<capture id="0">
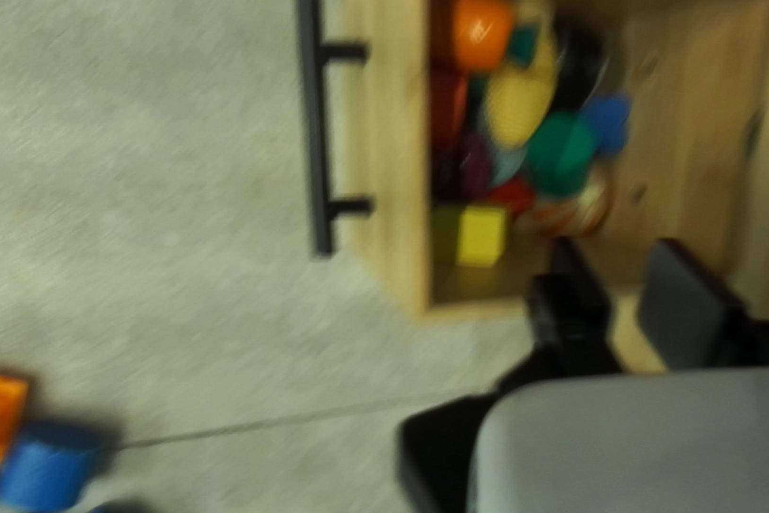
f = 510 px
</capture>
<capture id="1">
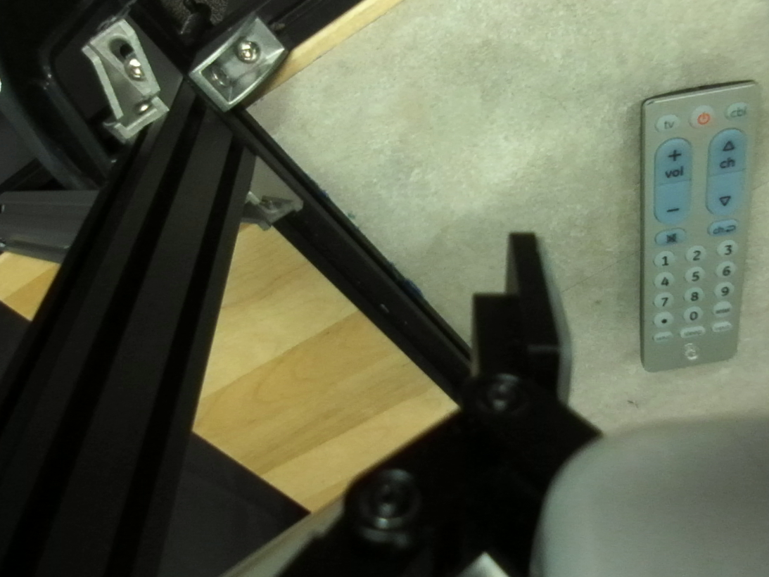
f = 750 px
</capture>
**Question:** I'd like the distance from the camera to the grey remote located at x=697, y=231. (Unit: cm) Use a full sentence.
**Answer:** The camera sees the grey remote located at x=697, y=231 at a depth of 33.7cm.

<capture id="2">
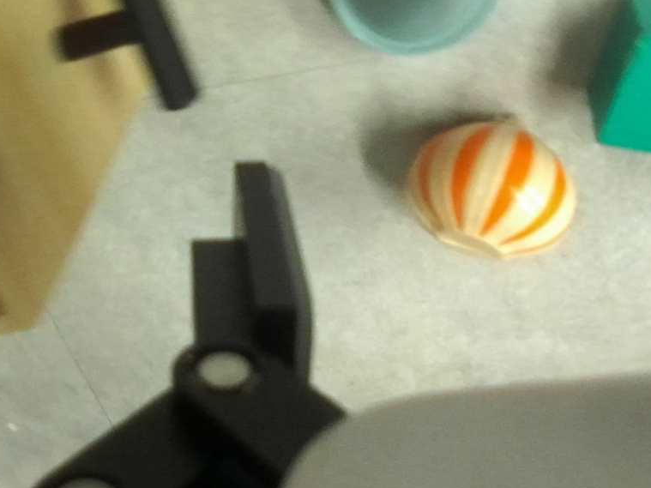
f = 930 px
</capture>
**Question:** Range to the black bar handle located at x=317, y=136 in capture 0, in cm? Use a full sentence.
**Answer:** The estimated depth of the black bar handle located at x=317, y=136 in capture 0 from the camera is 24.2cm.

